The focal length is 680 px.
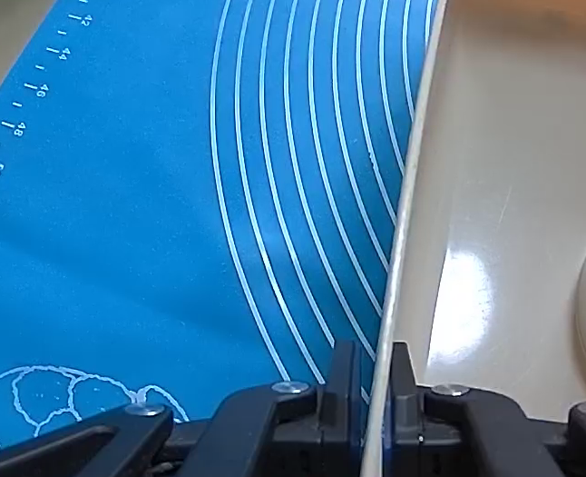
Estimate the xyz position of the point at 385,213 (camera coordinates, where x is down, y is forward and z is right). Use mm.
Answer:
(-9, 244, 34)

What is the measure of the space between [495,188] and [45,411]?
181 mm

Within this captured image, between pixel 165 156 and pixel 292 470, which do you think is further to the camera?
pixel 165 156

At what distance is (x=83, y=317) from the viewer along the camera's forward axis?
9.05 inches

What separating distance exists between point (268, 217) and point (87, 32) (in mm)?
122

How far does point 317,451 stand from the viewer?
9.8cm

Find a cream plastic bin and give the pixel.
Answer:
(425, 110)

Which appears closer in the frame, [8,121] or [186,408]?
[186,408]

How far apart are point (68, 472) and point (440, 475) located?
0.179ft

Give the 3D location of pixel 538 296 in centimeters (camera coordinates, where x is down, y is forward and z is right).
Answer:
(2.1, 22.9, 8.6)

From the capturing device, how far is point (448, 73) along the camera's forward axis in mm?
258

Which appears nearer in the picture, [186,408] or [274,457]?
[274,457]

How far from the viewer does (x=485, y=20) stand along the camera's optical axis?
0.267 meters

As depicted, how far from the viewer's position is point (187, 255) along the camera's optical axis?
0.783ft

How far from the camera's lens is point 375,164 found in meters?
0.252

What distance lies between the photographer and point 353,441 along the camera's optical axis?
10.1 cm

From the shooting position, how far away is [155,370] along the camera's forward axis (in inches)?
8.76
